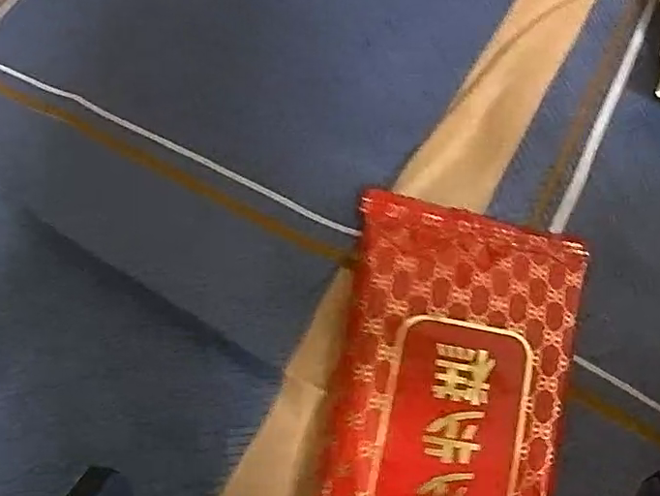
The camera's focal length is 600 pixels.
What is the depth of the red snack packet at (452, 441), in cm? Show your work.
Actual size ~ 5.2 cm
Edge pixels: (331, 417), (552, 462)
Size in the image = sqrt((552 - 331)**2 + (462 - 417)**2) = 226 px
Distance from the camera = focal length * actual size / size in the image = 600 * 5.2 / 226 = 13.8 cm
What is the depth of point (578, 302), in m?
0.143
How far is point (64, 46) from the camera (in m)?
0.179
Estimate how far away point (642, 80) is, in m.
0.174
